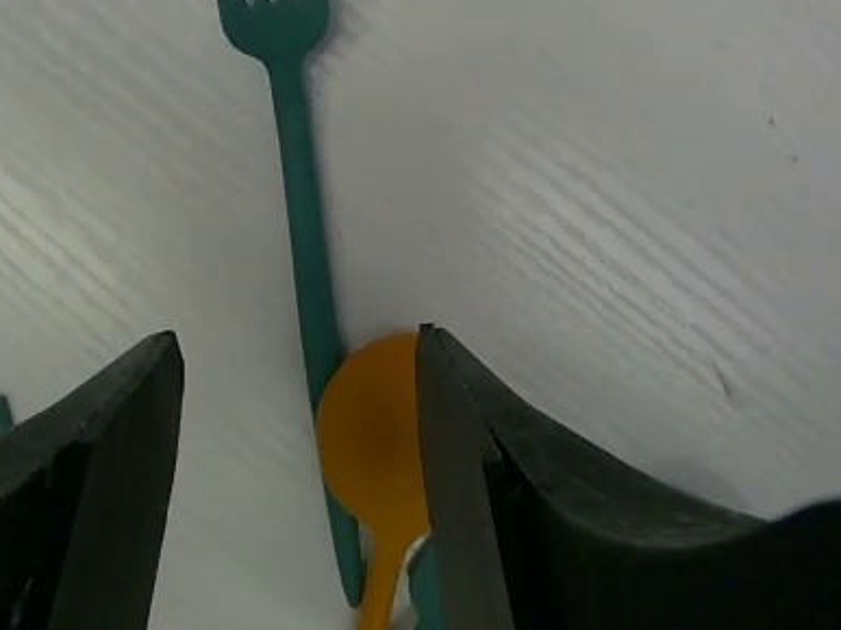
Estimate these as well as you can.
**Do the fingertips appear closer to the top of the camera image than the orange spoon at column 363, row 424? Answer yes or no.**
Yes

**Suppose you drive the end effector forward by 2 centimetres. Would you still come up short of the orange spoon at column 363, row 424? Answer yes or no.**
No

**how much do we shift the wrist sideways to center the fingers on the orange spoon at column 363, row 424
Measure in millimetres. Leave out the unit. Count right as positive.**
13

